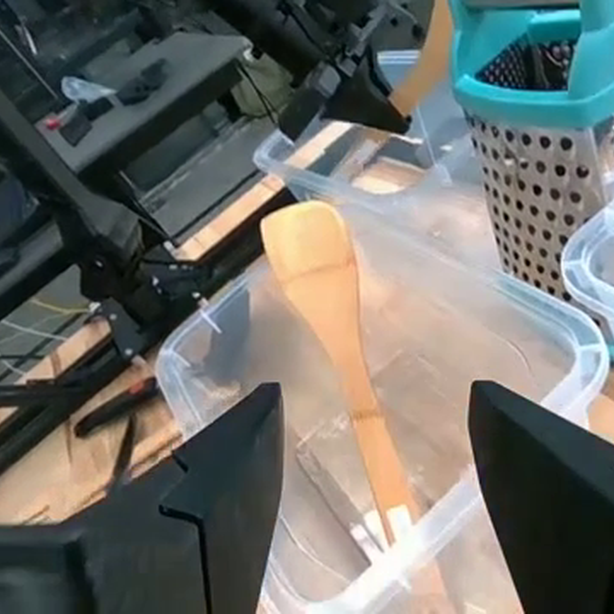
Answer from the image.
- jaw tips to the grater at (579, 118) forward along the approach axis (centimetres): 19.0
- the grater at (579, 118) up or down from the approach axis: up
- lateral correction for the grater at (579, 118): right
